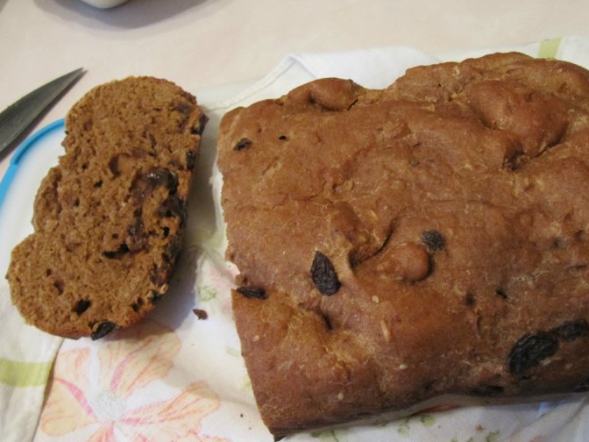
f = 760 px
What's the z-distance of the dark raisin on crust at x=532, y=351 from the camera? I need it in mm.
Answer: I'd say 261 mm.
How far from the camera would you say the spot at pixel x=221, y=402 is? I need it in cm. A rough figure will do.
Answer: It's roughly 31 cm from the lens.
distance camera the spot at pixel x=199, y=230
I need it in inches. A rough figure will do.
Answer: About 13 in from the camera.
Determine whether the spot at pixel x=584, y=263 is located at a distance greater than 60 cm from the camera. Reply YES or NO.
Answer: NO.
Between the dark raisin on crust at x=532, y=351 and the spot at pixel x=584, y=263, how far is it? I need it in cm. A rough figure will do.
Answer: Estimated: 3 cm.
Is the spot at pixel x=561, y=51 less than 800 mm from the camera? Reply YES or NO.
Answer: YES.
